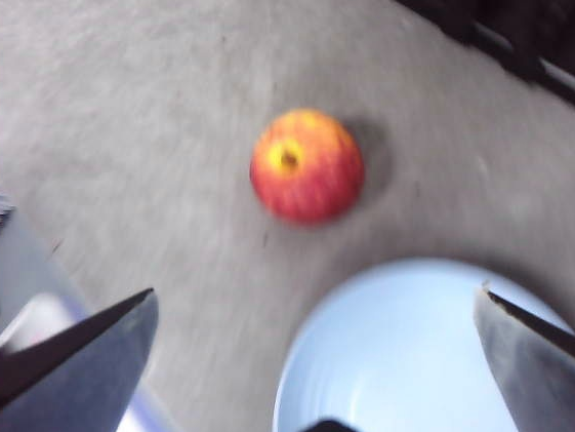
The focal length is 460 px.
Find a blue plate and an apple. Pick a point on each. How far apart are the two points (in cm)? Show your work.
Blue plate: pixel (417, 358), depth ≈ 30.4 cm
Apple: pixel (306, 166), depth ≈ 28.6 cm
Difference across the image ≈ 14.4 cm
Depth difference = 30.4 − 28.6 = 1.8 cm
Distance = √(difference across the image² + depth difference²) = √(14.4² + 1.8²) = 14.5 cm
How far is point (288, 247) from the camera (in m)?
0.35
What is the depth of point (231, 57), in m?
0.40
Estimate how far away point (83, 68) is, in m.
0.47
